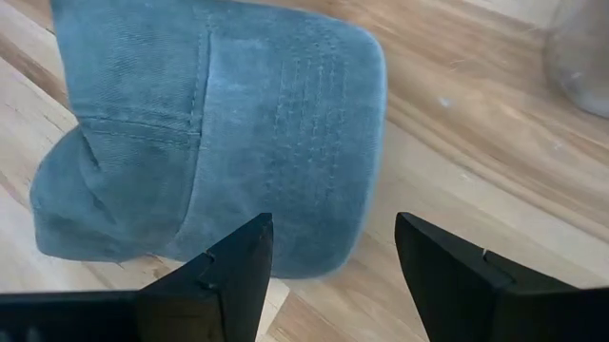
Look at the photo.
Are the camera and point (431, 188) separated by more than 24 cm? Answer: no
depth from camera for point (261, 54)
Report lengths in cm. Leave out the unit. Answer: 12.3
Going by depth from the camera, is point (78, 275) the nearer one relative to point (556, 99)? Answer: no
